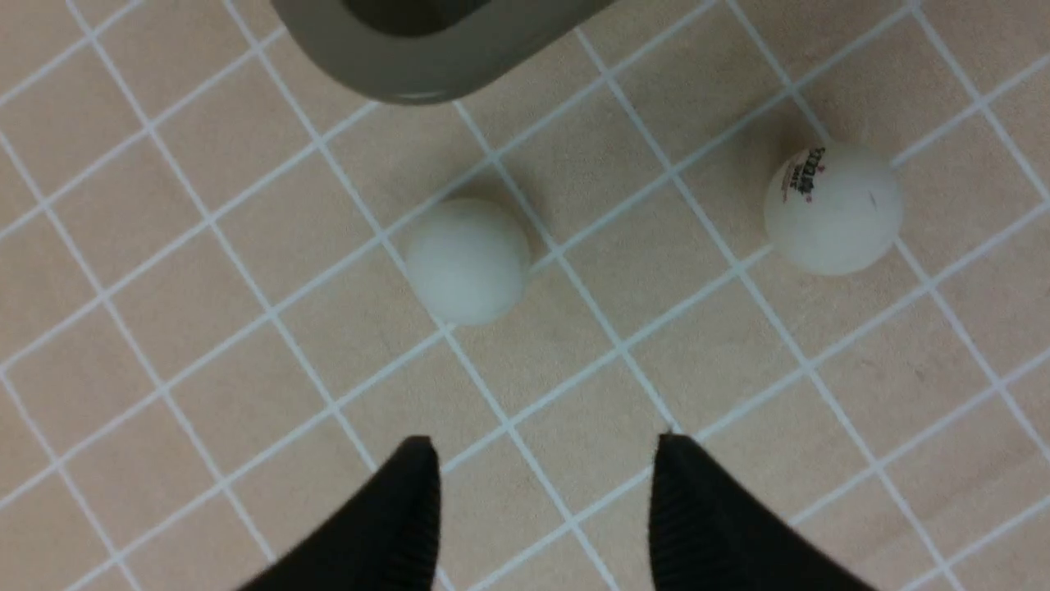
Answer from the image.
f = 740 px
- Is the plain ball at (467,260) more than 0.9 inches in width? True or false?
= True
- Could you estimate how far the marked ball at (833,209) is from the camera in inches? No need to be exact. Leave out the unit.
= 8
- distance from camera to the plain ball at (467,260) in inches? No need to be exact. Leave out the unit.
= 9
